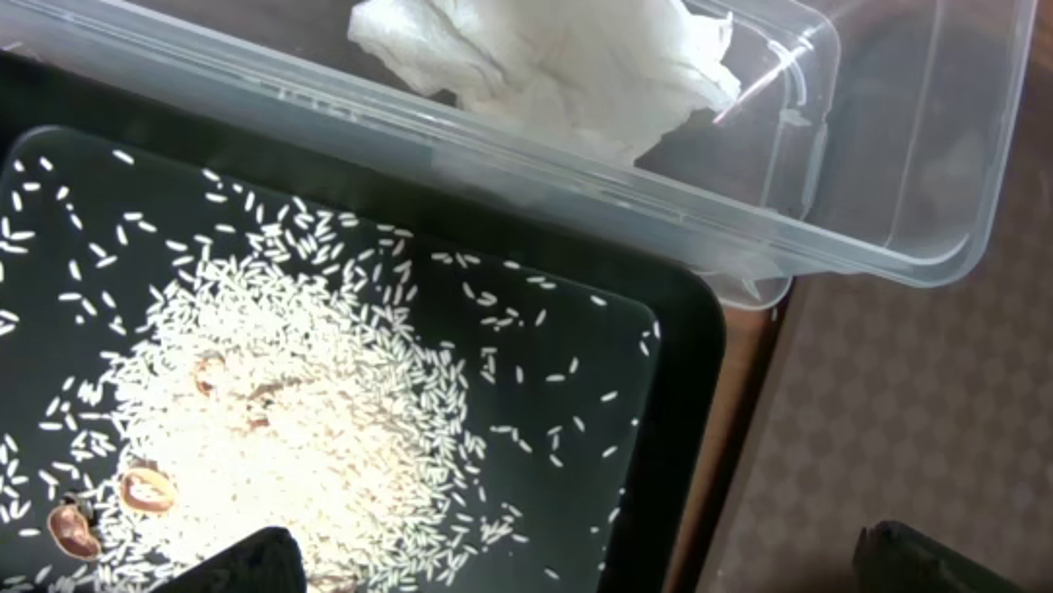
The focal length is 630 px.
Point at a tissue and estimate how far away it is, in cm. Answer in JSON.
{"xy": [577, 61], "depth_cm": 23.4}
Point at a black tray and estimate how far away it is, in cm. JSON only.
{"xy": [16, 98], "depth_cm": 20.5}
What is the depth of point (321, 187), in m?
0.231
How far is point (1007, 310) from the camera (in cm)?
31.0
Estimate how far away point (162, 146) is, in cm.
22.5
